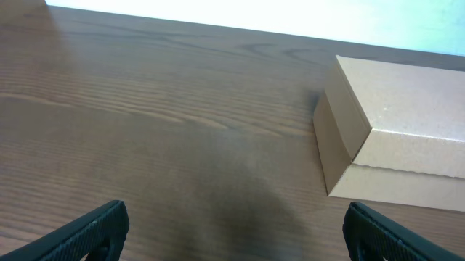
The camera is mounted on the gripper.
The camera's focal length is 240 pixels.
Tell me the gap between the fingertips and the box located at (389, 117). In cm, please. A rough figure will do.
17

